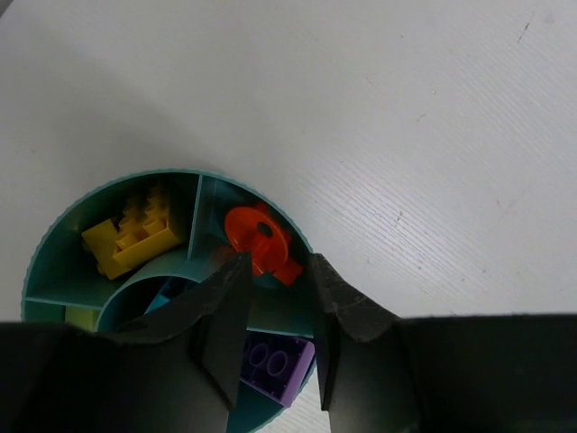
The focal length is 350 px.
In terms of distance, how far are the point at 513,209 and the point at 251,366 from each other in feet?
0.791

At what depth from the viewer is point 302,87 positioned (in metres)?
0.256

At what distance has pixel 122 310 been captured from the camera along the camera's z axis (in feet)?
0.539

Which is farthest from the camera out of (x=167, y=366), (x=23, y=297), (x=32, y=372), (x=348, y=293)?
(x=23, y=297)

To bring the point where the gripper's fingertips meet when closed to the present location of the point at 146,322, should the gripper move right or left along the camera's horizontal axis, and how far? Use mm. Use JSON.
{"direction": "left", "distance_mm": 26}

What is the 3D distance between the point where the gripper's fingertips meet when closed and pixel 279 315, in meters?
0.062

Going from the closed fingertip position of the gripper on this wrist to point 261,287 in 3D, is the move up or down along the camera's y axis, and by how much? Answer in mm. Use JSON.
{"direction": "down", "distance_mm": 29}

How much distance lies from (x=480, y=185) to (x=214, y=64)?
0.224m

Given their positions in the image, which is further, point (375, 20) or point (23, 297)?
point (375, 20)

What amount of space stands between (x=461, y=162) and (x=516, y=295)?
4.92 inches

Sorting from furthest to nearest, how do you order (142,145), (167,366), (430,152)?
(430,152) > (142,145) > (167,366)

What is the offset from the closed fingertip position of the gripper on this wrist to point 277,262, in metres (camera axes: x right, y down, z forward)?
(-0.003, 0.009, 0.067)

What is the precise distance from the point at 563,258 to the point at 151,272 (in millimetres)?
326

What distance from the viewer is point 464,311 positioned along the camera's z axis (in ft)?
0.965

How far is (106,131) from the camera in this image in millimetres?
246

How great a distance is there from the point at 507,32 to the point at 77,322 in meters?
0.353

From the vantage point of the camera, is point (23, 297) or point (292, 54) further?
point (292, 54)

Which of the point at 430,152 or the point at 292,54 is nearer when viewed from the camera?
the point at 292,54

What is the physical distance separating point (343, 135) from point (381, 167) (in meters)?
0.038

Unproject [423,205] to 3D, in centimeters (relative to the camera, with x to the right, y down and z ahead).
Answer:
(10.4, -1.3, 27.8)

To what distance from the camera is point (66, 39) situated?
23.6 cm

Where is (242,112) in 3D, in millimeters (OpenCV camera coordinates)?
(-35, -79, 254)

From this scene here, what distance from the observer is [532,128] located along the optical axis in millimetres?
279

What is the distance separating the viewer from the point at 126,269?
0.200 metres

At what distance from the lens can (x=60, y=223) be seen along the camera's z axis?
167 mm

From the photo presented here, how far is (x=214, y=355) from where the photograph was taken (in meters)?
0.094

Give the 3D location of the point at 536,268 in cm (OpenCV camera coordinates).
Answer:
(20.8, 4.0, 29.6)
